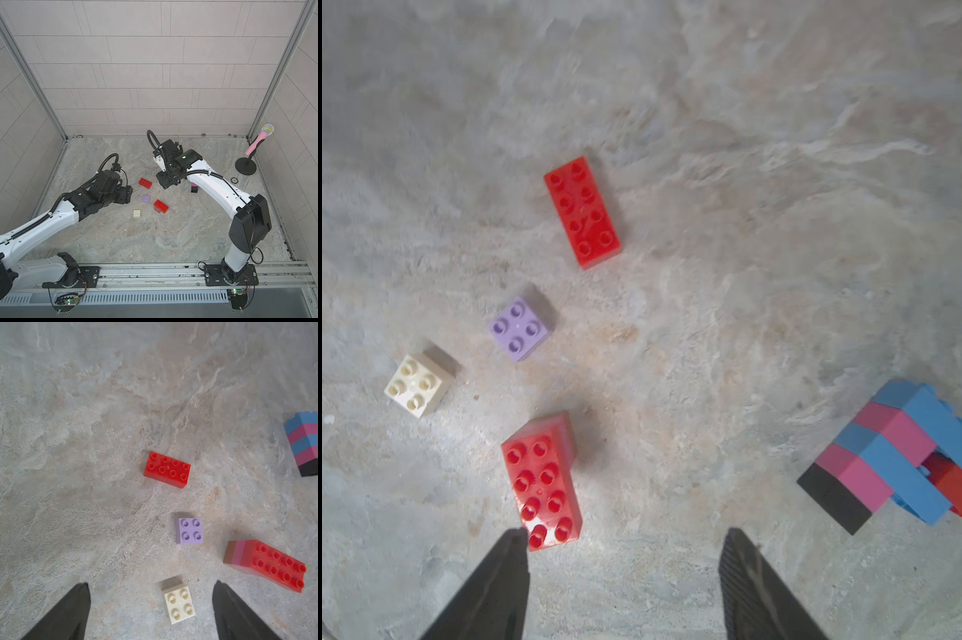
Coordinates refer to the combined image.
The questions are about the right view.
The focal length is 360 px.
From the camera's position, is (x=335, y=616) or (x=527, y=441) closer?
(x=527, y=441)

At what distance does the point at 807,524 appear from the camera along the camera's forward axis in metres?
0.27

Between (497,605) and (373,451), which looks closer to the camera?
(497,605)

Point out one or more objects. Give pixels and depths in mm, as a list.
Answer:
- blue-pink-black assembly [899, 454]: 238 mm

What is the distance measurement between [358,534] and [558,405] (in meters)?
0.18

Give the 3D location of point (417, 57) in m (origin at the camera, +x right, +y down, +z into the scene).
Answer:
(-0.170, -0.185, 0.270)

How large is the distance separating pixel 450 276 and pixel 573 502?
0.18m

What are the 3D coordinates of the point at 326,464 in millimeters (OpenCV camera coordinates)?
(-246, 105, 260)

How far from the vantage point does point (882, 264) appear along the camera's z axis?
0.896 feet

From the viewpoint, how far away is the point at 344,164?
26.6 centimetres

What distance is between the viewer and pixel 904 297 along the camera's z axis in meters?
0.27

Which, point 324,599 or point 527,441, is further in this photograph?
point 324,599

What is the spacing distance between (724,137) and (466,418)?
275 mm

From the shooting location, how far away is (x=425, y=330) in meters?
0.27

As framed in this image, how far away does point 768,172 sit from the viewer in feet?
0.90

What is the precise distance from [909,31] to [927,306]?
18.2 centimetres

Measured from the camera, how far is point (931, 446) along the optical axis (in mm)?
239

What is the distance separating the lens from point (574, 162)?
0.25 meters
